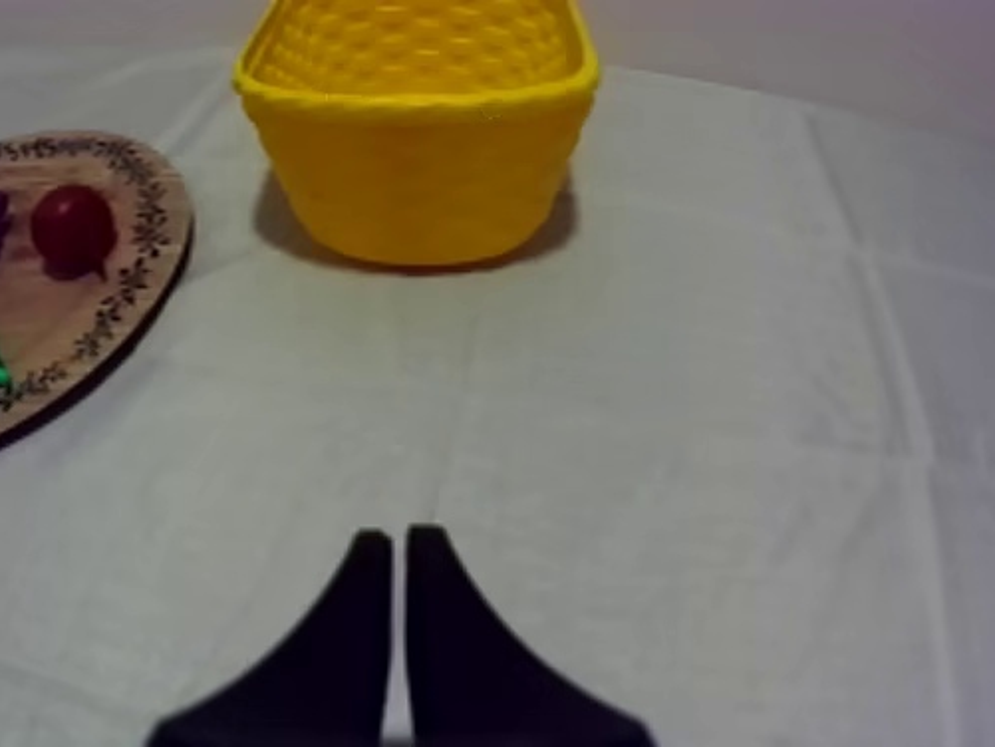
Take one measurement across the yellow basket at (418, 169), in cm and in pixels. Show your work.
Actual size ≈ 15.2 cm
Opposite edges: (259, 133), (578, 133)
Size in pixels = 578 - 259 = 319 px
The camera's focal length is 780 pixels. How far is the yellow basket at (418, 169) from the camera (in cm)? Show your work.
Depth = focal length × actual size / size in pixels = 780 × 15.2 / 319 = 37.2 cm
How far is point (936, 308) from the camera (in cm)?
39.3
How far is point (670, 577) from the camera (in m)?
0.281
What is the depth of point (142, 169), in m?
0.455
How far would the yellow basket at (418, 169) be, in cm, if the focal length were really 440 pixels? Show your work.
Depth = focal length × actual size / size in pixels = 440 × 15.2 / 319 = 21.0 cm
